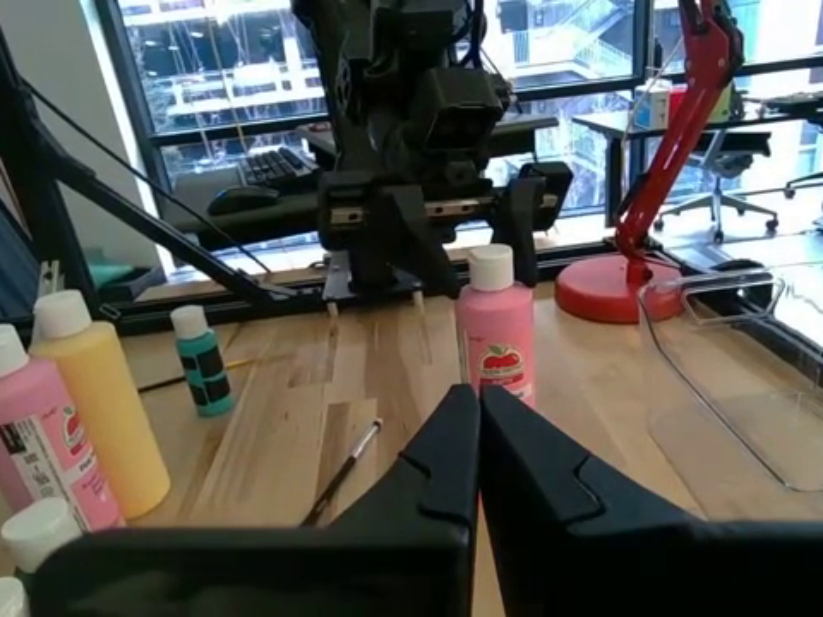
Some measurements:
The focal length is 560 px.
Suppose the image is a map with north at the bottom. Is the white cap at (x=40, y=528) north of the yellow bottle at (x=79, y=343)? Yes.
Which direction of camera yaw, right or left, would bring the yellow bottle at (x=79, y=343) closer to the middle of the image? Left.
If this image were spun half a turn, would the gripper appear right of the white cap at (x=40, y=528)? No.
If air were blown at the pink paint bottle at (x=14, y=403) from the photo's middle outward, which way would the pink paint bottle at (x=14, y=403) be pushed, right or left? Left.
